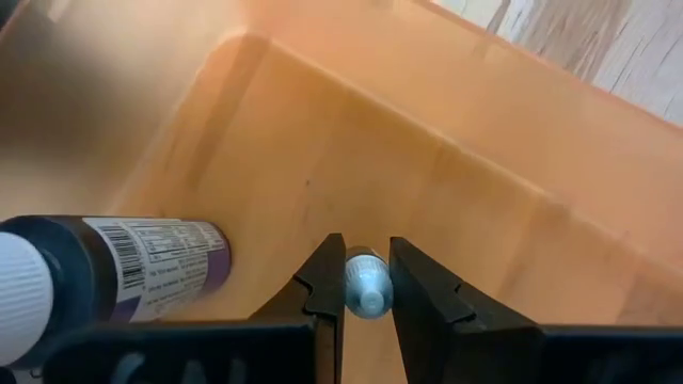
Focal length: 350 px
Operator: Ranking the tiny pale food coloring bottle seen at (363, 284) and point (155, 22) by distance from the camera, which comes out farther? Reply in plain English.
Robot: The more distant is point (155, 22).
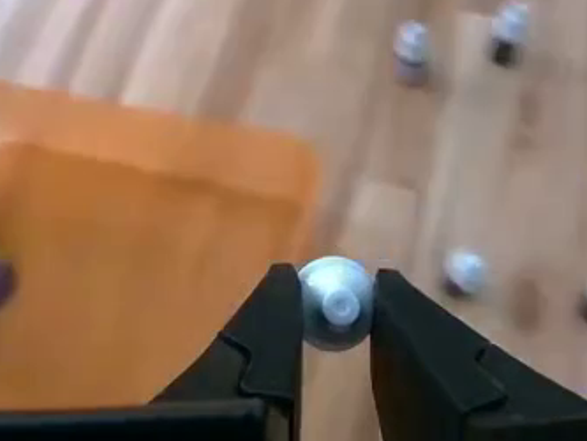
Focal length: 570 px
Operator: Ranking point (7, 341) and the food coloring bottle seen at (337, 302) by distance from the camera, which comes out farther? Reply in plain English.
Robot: The more distant is point (7, 341).
